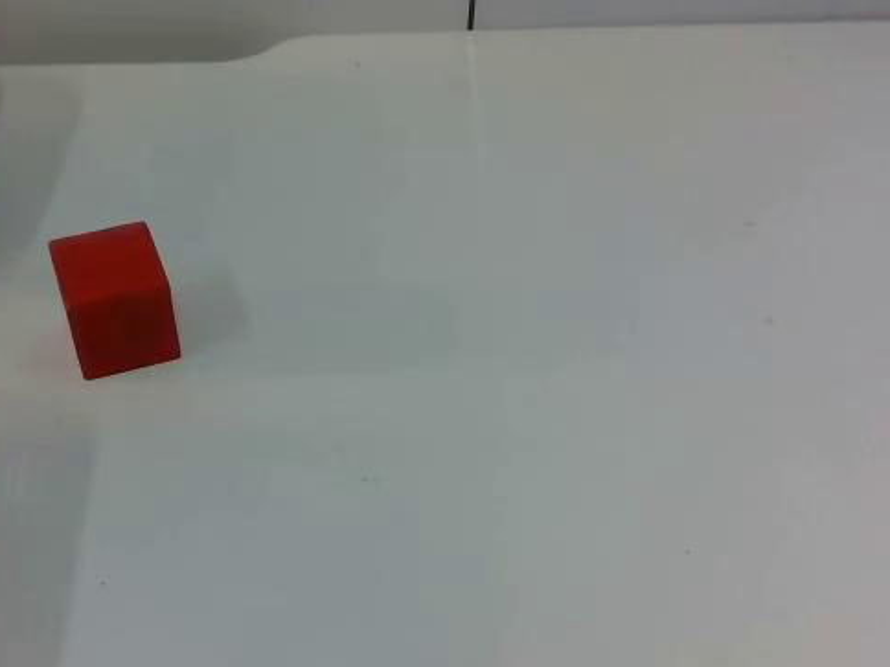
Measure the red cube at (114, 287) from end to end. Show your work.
Real size ≈ 6.8 cm
Edges: (100, 230), (134, 369)
Size in the image = √((134 − 100)² + (369 − 230)²) = 143 px
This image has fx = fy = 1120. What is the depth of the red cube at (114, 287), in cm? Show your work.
Distance from the camera = focal length × real size / size in the image = 1120 × 6.8 / 143 = 53.3 cm
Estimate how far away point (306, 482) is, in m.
0.50
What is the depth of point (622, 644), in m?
0.44
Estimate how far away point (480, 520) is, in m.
0.48
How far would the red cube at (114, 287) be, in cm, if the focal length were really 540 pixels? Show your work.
Distance from the camera = focal length × real size / size in the image = 540 × 6.8 / 143 = 25.7 cm
